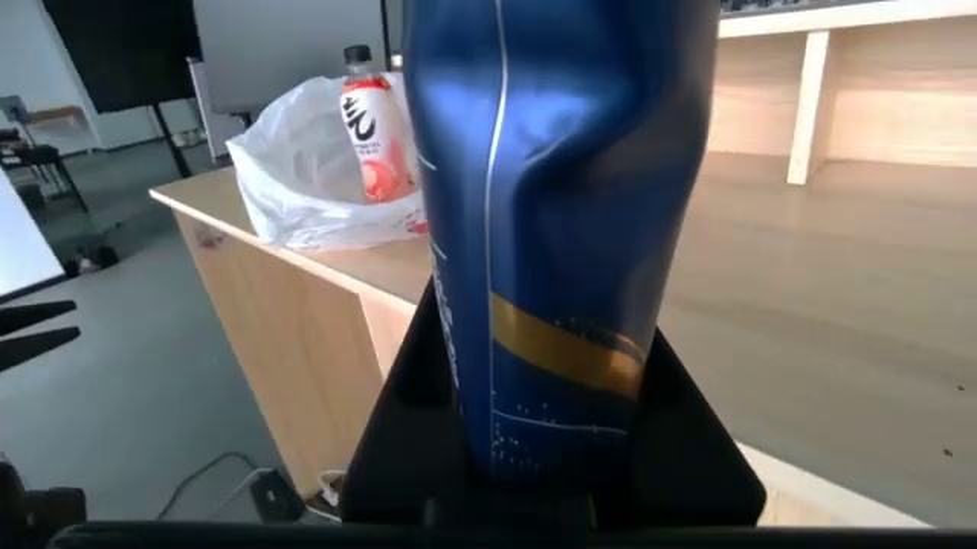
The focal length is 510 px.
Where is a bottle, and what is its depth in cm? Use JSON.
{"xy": [368, 104], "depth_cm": 57.1}
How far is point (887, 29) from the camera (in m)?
0.51
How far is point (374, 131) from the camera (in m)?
0.59
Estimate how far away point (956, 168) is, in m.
0.49
